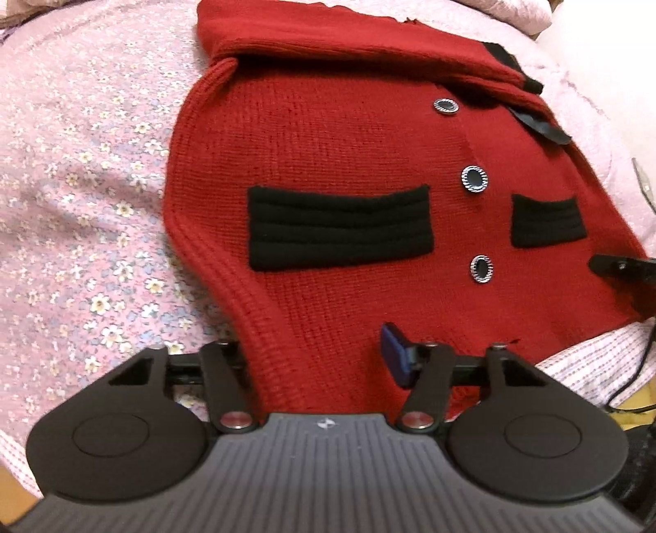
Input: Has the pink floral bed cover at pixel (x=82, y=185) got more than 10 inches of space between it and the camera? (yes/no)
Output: no
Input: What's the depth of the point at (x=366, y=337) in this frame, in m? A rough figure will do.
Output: Depth: 0.16 meters.
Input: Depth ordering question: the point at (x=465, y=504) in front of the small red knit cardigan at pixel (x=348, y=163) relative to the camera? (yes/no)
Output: yes
